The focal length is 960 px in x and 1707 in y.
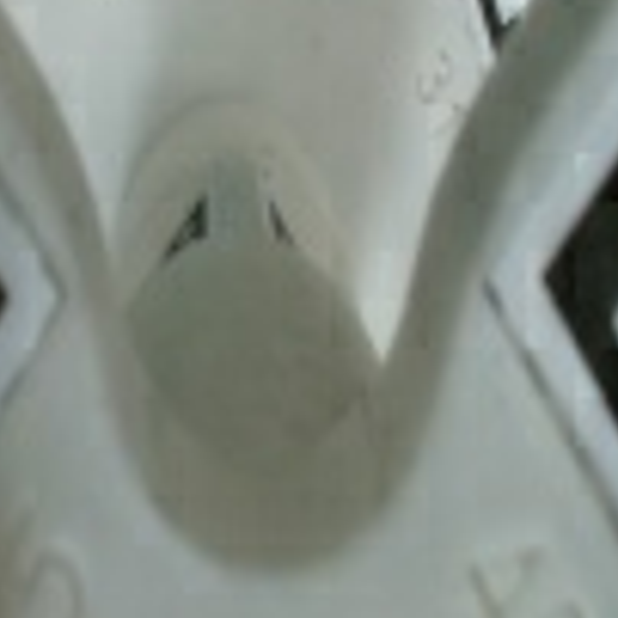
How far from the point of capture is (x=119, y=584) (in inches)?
2.34

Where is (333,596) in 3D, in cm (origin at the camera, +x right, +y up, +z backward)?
(0.2, -1.0, -6.1)

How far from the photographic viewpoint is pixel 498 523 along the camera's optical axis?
2.41 inches

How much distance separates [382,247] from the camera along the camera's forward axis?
148 mm

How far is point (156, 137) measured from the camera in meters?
0.14

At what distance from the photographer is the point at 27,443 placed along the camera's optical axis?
57mm

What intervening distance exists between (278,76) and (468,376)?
0.09 m

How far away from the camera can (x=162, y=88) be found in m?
0.14

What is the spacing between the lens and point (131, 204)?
139 mm

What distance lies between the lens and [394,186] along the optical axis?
0.15 m

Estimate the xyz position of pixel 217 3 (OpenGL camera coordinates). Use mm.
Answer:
(-13, 25, -139)

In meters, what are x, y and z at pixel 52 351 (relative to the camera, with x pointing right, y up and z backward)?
(-0.015, -0.001, -0.056)

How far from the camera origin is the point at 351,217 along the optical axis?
0.15m
